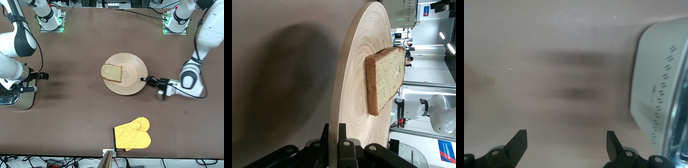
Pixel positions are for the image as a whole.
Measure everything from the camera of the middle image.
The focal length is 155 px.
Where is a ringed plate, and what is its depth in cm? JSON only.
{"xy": [354, 80], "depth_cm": 21.2}
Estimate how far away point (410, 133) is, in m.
1.805
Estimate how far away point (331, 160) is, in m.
0.122
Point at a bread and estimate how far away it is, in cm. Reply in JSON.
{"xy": [385, 78], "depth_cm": 28.6}
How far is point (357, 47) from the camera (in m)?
0.206
